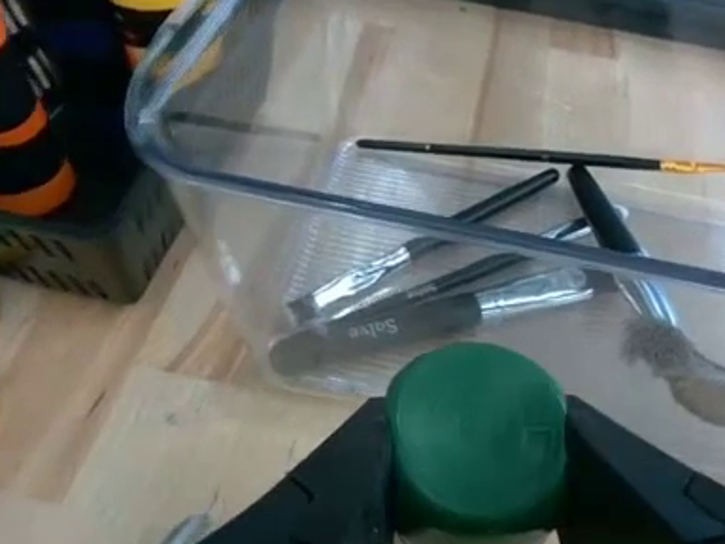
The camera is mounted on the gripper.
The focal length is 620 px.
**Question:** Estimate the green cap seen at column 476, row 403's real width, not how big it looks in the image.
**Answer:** 2.6 centimeters

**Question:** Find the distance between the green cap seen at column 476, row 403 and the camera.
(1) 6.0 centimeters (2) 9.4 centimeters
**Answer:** 2

